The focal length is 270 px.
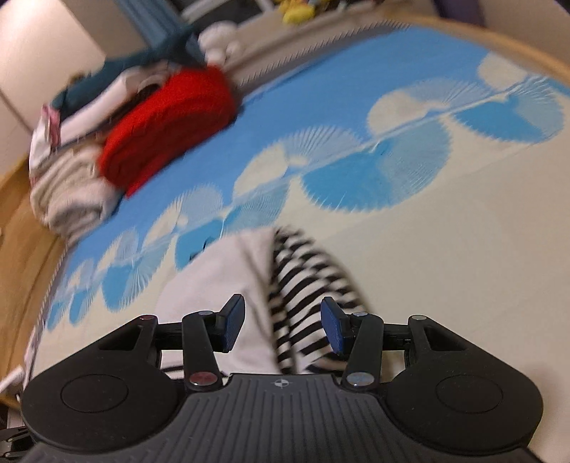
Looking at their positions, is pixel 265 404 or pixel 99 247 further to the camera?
pixel 99 247

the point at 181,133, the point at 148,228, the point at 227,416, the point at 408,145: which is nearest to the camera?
the point at 227,416

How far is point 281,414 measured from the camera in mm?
47

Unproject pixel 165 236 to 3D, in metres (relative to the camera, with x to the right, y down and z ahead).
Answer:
(-0.286, -0.010, 0.599)

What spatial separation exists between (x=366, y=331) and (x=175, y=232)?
1.891 feet

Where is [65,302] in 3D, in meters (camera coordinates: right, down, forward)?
(-0.882, 0.249, 0.782)

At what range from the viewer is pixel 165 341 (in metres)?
0.084

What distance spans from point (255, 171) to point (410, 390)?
548 mm

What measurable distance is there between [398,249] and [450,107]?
0.321 meters

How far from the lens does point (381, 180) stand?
0.366 meters

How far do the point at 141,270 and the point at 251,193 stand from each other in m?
0.325

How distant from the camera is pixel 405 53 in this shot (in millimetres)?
589

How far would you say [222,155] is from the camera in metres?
0.705

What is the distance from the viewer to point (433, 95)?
421 millimetres

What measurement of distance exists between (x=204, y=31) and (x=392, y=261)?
1.393 meters

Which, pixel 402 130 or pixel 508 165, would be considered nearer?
pixel 508 165

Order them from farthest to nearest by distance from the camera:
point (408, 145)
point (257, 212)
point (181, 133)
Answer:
point (181, 133)
point (257, 212)
point (408, 145)

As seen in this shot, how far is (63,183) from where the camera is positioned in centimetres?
89.2

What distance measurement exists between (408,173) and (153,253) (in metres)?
0.558

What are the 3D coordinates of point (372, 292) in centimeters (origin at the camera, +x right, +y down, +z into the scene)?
(9.7, 5.7, 28.0)

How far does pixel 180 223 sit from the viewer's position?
595mm

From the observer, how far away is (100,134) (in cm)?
85.1

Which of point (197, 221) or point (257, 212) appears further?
point (197, 221)
